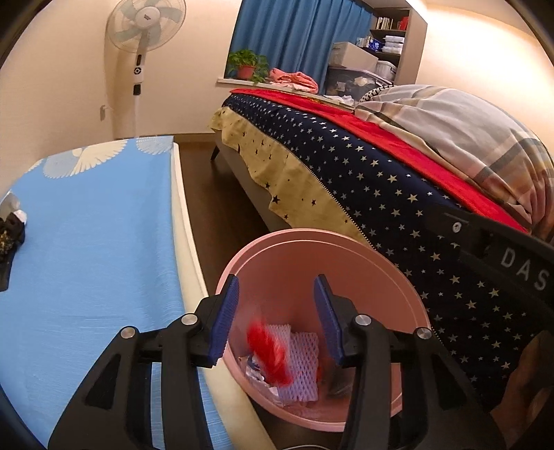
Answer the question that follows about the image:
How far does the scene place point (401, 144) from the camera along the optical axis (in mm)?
308

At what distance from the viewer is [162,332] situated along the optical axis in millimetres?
67

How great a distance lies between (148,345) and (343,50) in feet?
8.602

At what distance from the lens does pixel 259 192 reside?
0.615 metres

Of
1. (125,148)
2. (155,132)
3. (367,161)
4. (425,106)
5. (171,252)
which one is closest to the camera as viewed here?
(171,252)

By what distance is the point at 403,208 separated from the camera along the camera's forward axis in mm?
242

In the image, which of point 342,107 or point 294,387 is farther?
point 342,107

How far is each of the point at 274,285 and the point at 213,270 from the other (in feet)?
1.304

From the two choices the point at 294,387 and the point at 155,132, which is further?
the point at 155,132

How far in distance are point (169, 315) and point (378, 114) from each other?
0.561 metres

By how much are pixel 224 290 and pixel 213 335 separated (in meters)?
0.030

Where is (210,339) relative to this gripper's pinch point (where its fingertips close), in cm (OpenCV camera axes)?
(-2.5, 0.8, -6.2)

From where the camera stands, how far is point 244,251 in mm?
229

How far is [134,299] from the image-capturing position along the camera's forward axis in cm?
14.7

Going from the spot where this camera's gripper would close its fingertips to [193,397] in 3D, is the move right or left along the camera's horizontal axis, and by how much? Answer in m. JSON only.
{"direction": "left", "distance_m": 0.023}

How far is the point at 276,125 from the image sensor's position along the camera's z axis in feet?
1.610

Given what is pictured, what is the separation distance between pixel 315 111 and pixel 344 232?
0.284m

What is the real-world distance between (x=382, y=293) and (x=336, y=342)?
244 mm

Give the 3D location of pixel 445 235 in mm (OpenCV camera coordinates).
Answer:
(197, 11, 193)

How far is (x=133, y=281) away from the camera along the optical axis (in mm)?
160

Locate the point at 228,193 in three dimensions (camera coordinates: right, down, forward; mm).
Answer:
(-236, -157, 1001)

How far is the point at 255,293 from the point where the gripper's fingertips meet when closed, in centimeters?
15.6

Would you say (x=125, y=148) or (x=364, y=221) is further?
(x=125, y=148)

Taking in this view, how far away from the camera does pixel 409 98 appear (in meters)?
0.366

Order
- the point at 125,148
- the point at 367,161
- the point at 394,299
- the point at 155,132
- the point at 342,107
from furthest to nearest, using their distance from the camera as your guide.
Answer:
1. the point at 342,107
2. the point at 155,132
3. the point at 125,148
4. the point at 367,161
5. the point at 394,299

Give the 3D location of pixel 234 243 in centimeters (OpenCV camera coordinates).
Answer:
(-15.7, 6.1, 75.9)

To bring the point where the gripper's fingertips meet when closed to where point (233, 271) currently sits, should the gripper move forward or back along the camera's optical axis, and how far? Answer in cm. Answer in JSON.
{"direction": "forward", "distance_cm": 8.0}
